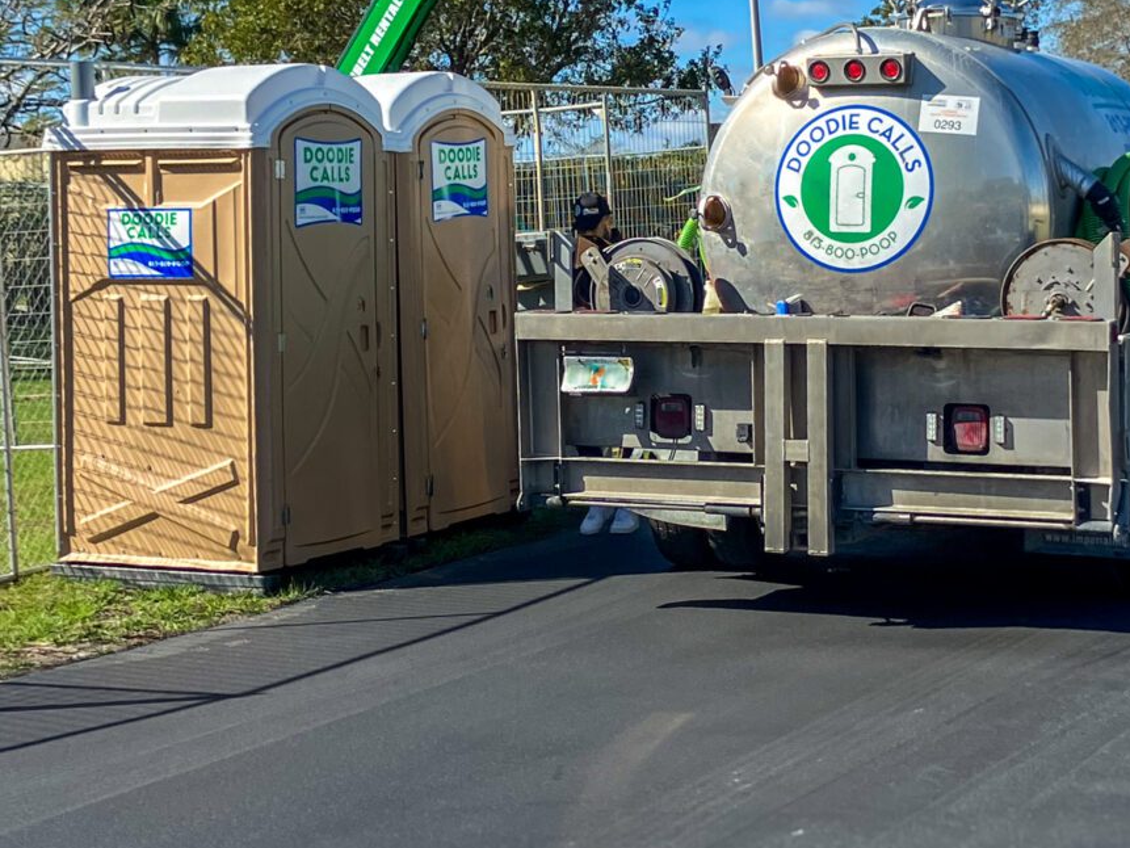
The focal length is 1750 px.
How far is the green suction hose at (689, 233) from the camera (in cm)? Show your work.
Opposite edges: (691, 214), (692, 257)
Actual size ≈ 25.9 cm
Apparent size = √((692 − 691)² + (257 − 214)²) = 43 px
Depth = focal length × actual size ÷ apparent size = 1750 × 25.9 ÷ 43 = 1054.1 cm
